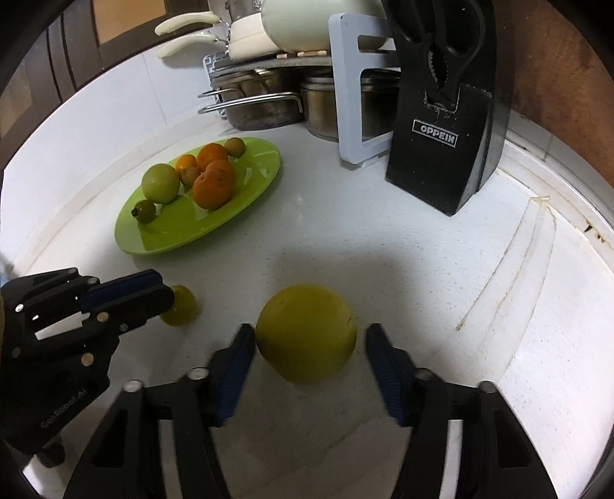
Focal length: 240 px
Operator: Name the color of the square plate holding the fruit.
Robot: The plate is round, and it's green.
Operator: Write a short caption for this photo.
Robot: Robot grippers near fruit on a countertop
Operator: how far is the small yellow-green fruit at column 182, row 305 from the spot at pixel column 118, row 328 in real life
Robot: 5.3 cm
Operator: How much distance separates the camera from the small yellow-green fruit at column 182, row 305?
Robot: 13.9 cm
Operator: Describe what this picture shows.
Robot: A black gripper is positioned around a round yellow-green fruit on a white countertop, with another gripper by a smaller fruit, and a plate of fruit, metal pots and a black knife block behind them.
Operator: What depth does the camera see the spot at pixel column 251, row 458 at?
Robot: 9.6 cm
Operator: the depth at the spot at pixel column 118, row 328?
Robot: 8.7 cm
